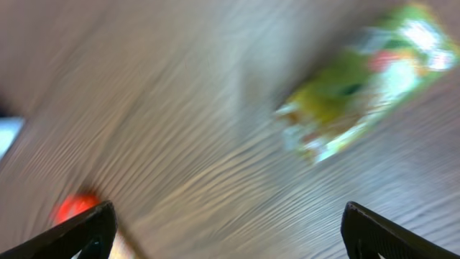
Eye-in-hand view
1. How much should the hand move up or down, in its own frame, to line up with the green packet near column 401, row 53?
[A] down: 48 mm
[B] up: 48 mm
B
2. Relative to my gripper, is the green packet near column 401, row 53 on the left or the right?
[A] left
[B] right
B
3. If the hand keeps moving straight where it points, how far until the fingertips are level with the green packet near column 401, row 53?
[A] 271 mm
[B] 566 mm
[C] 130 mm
C
